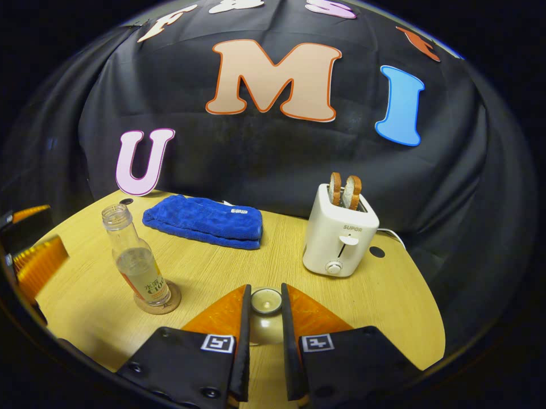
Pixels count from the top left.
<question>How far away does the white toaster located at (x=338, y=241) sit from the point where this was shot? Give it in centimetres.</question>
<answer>Somewhere near 32.5 cm.</answer>
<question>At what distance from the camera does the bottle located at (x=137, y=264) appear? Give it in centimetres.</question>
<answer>The bottle located at (x=137, y=264) sits about 17.4 cm away.</answer>
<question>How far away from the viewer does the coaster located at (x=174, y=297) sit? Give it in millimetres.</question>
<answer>I'd say 253 mm.</answer>
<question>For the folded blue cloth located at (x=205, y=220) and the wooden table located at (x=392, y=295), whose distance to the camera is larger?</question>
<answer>The folded blue cloth is deeper.</answer>
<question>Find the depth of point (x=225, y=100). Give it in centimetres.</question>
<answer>45.9 cm.</answer>
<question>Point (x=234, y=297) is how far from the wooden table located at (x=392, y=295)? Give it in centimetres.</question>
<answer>roughly 39.8 cm</answer>
